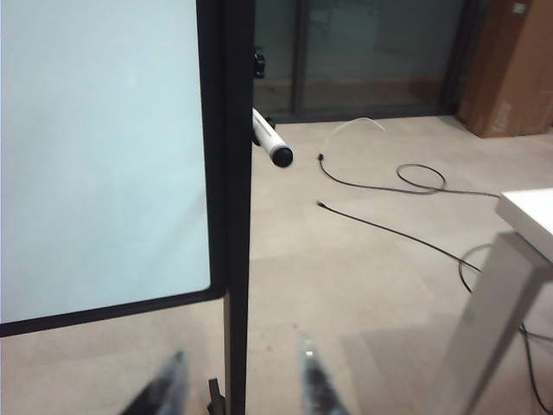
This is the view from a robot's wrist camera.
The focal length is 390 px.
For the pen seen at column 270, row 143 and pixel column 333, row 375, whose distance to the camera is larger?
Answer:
pixel column 333, row 375
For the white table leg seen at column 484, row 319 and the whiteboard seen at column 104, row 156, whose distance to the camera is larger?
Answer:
the white table leg
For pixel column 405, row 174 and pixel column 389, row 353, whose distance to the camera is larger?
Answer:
pixel column 405, row 174
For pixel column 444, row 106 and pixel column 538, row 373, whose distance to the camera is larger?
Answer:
pixel column 444, row 106
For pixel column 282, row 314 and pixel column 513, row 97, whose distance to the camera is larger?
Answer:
pixel column 513, row 97
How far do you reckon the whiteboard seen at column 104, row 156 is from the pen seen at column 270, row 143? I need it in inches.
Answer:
4.9 inches
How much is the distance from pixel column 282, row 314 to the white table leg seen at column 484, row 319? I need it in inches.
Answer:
31.2 inches
